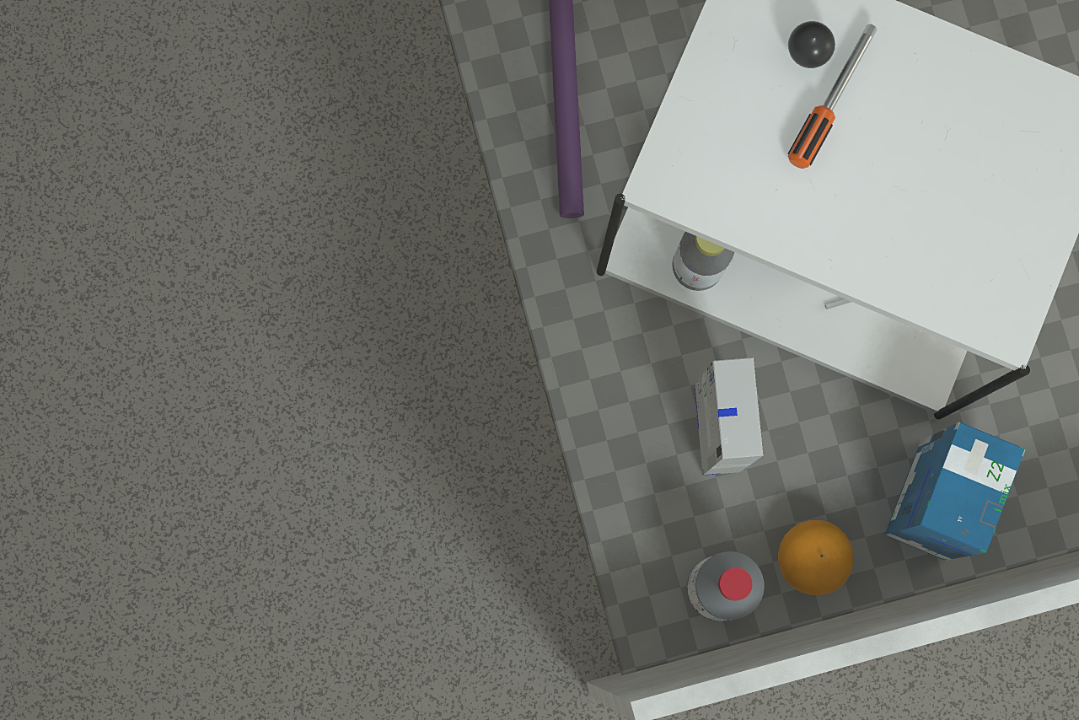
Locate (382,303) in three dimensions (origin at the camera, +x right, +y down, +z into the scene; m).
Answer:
(-0.220, -0.079, 2.650)

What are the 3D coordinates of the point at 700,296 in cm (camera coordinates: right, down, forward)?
(16.2, -6.4, 191.2)

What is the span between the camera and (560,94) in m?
1.93

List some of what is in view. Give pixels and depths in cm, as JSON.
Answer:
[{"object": "screwdriver", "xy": [824, 112], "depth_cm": 160.8}, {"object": "box", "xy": [955, 492], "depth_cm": 173.9}]

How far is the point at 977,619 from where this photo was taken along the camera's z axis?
5.602 feet

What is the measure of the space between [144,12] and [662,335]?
114.4 centimetres

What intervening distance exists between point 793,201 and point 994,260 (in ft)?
0.58

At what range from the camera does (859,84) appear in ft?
5.36

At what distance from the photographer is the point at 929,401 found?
190.1 cm

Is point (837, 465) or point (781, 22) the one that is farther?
point (837, 465)

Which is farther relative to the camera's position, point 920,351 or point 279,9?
point 279,9

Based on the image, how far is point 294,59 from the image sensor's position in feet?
8.86

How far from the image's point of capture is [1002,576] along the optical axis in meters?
2.31

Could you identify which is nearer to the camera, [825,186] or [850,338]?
[825,186]

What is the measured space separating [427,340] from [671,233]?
30.89 inches

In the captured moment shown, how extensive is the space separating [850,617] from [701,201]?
2.820ft

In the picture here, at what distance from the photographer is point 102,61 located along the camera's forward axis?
2.69 meters

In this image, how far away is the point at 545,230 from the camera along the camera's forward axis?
1.94m
